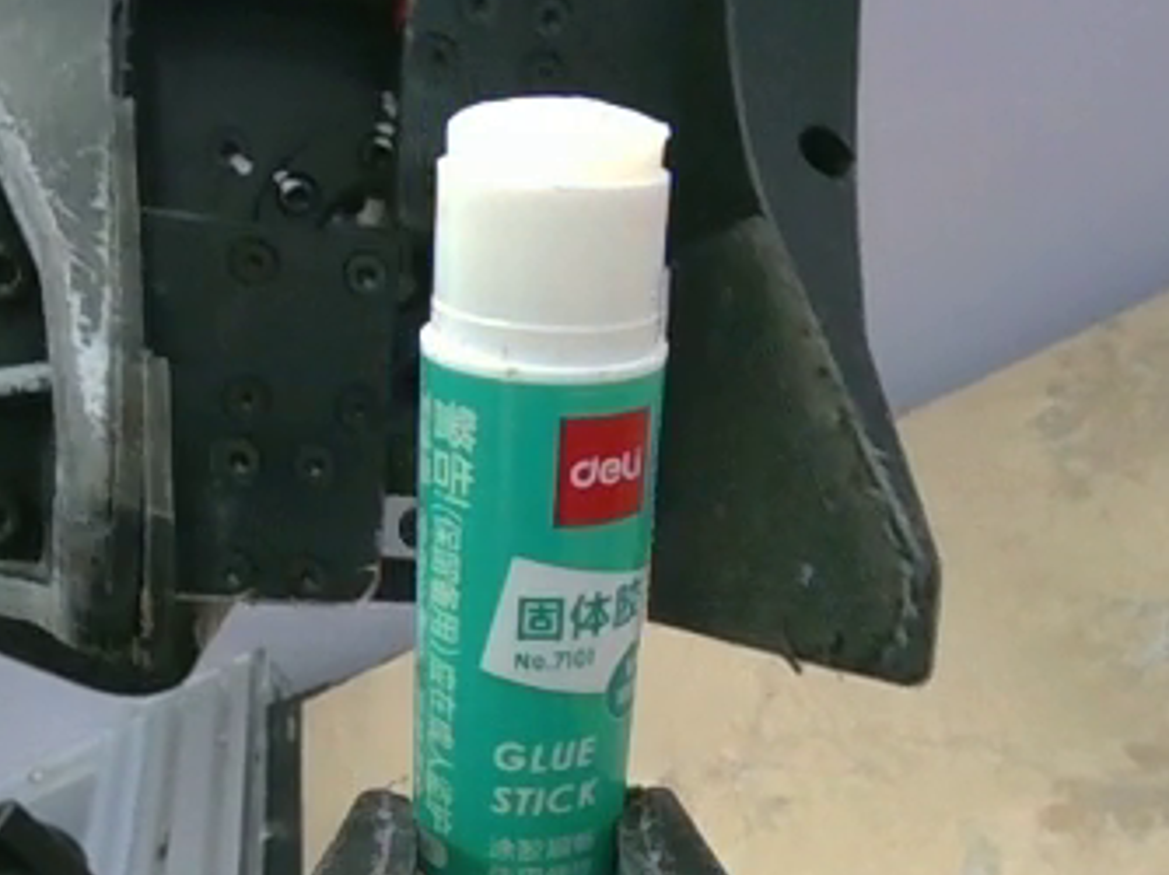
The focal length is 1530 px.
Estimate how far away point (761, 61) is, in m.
0.186
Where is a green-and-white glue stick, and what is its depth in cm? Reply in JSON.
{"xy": [547, 271], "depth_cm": 10.9}
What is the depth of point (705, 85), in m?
0.188
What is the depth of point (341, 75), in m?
0.191
